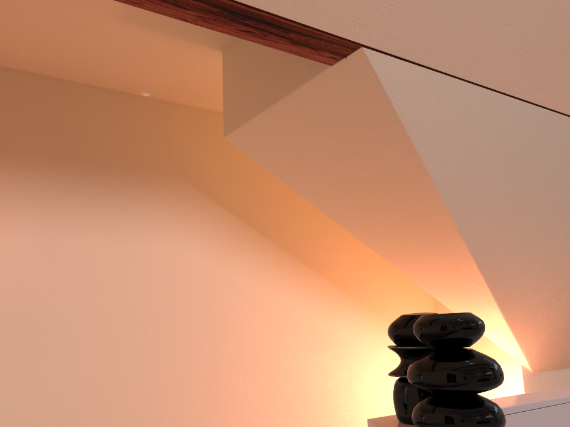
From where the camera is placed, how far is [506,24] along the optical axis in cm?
154

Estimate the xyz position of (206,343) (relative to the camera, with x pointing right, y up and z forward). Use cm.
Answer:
(-36, -59, 243)

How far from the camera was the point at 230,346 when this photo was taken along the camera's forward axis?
2.49 meters

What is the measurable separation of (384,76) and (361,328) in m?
1.76

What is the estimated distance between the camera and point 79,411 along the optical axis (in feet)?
6.88

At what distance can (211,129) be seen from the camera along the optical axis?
2702 millimetres

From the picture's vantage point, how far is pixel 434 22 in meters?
1.46

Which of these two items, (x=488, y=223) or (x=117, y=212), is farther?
(x=117, y=212)

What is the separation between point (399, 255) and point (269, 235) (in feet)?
2.37

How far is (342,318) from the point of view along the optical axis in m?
2.88

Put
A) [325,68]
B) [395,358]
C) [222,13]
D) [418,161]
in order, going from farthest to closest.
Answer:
1. [395,358]
2. [418,161]
3. [325,68]
4. [222,13]

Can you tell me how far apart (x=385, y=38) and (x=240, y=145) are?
79 cm

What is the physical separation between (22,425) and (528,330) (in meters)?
2.24

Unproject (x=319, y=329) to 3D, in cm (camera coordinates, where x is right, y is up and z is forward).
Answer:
(18, -60, 279)

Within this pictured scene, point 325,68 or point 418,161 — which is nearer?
point 325,68

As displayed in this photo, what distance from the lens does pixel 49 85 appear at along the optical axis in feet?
7.62

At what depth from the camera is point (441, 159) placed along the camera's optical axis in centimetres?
175

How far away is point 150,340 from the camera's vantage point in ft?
7.54

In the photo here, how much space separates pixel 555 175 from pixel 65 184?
195 centimetres

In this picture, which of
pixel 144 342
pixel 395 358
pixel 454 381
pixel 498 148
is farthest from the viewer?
pixel 395 358

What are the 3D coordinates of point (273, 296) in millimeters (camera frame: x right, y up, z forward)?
(-58, -416, 2672)

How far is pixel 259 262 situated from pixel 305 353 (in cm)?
52

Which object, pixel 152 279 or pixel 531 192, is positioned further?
pixel 152 279
